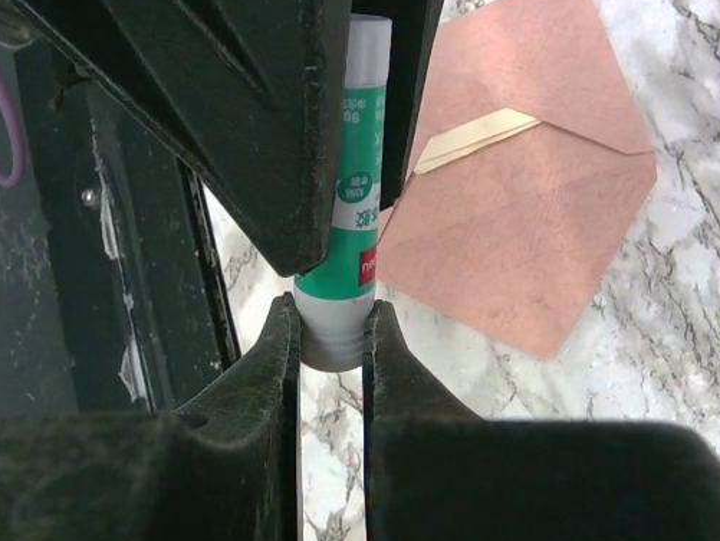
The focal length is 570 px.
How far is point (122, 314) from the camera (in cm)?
38.9
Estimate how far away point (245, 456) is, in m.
0.051
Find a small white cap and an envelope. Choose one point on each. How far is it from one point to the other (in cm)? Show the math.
Small white cap: pixel (371, 30), depth ≈ 10.3 cm
Envelope: pixel (502, 236), depth ≈ 30.2 cm
Offset in the image plane ≈ 8.0 cm
Depth offset = 30.2 − 10.3 = 19.9 cm
Distance = √(offset in the image plane² + depth offset²) = √(8.0² + 19.9²) = 21.4 cm
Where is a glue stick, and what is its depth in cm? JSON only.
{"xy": [337, 294], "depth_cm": 12.7}
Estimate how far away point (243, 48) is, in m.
0.090
